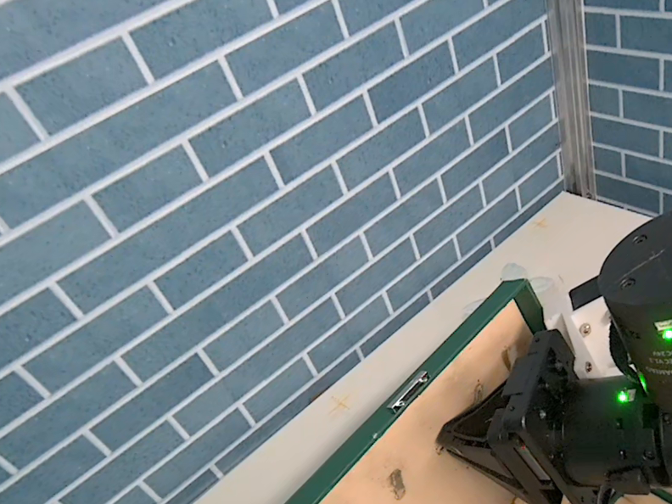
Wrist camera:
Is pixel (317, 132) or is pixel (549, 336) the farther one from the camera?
pixel (317, 132)
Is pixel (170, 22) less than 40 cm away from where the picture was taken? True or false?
false
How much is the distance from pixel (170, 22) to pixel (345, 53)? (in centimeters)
about 16.3 cm
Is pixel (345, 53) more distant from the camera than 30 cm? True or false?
true
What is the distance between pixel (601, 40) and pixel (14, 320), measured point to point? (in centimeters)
about 69.1 cm
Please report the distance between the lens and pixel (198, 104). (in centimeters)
about 57.8 cm
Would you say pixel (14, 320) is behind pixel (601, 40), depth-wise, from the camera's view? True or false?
false
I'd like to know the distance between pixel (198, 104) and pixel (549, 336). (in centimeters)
about 39.2 cm
